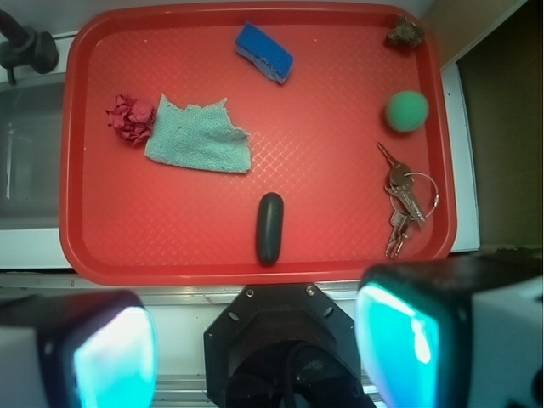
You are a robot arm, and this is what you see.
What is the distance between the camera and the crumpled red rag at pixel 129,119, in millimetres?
298

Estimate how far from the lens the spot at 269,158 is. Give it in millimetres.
313

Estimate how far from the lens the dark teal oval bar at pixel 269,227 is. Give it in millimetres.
287

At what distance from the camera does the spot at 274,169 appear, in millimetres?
312

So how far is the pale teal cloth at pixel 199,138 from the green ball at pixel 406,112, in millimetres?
225

